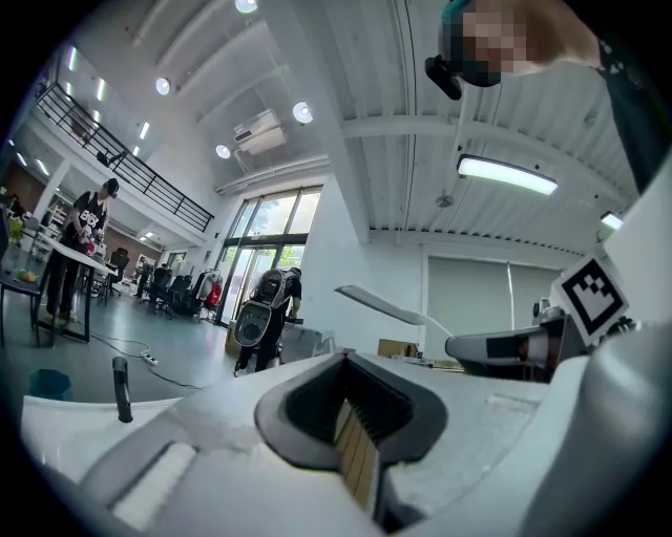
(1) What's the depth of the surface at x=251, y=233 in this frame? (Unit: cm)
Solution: I'd say 421.7 cm.
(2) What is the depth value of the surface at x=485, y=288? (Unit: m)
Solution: Depth: 2.139 m.
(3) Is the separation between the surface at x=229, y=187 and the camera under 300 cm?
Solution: no
